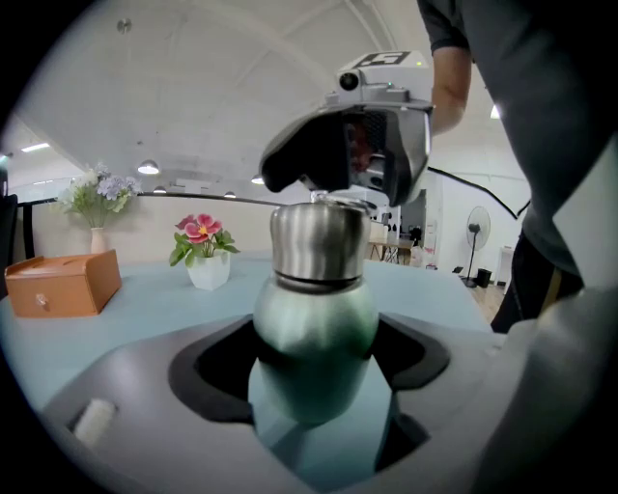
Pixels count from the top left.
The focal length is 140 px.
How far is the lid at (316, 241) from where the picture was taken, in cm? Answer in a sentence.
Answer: Relative to the camera, the lid at (316, 241) sits at a depth of 7.1 cm.
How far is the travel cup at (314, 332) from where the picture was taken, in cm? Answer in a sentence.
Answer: Relative to the camera, the travel cup at (314, 332) sits at a depth of 7.0 cm.
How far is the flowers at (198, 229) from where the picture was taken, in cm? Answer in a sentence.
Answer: Relative to the camera, the flowers at (198, 229) sits at a depth of 22.6 cm.
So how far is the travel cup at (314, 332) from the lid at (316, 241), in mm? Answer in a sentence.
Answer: The travel cup at (314, 332) and the lid at (316, 241) are 48 mm apart.
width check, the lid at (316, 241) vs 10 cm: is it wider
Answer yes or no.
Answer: no
